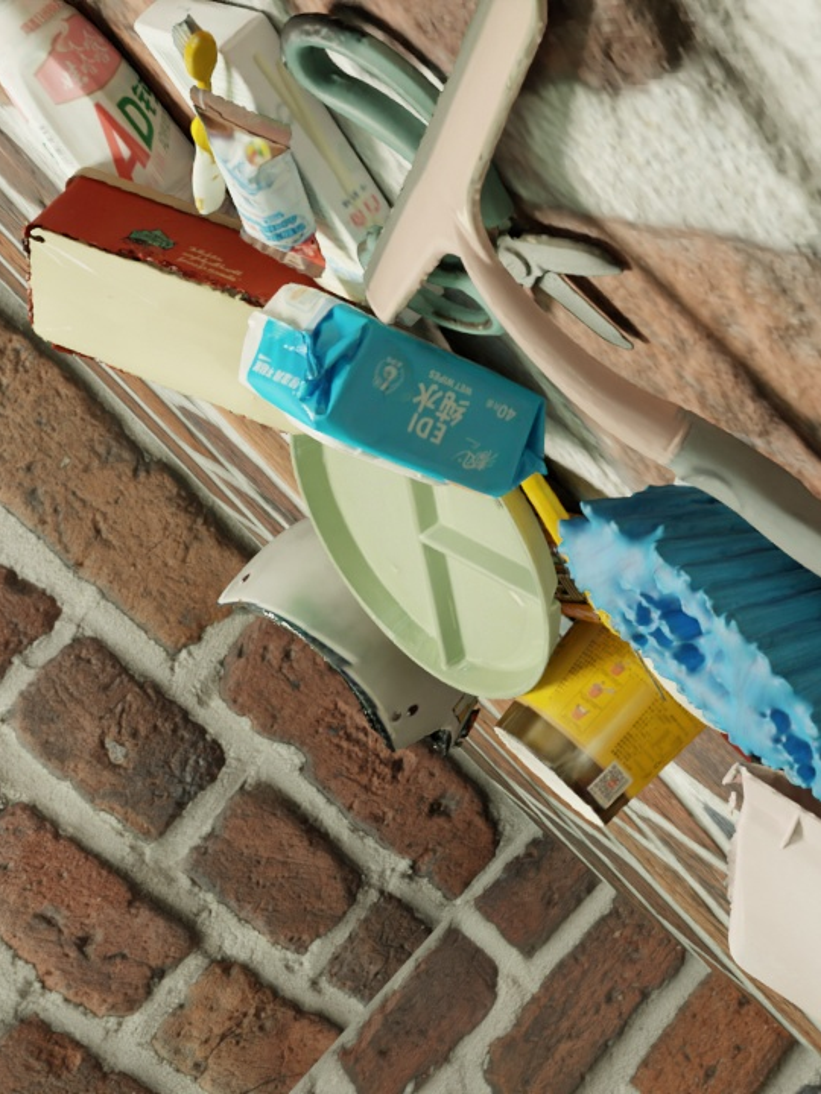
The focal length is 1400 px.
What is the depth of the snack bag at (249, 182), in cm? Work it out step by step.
Edges: (191, 89), (320, 275)
Physical size ≈ 9.5 cm
Size in pixels = √((320 − 191)² + (275 − 89)²) = 226 px
Depth = focal length × physical size ÷ size in pixels = 1400 × 9.5 ÷ 226 = 58.8 cm
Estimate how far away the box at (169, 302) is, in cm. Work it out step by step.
Edges: (32, 325), (298, 426)
Physical size ≈ 15.0 cm
Size in pixels = √((298 − 32)² + (426 − 325)²) = 285 px
Depth = focal length × physical size ÷ size in pixels = 1400 × 15.0 ÷ 285 = 73.7 cm
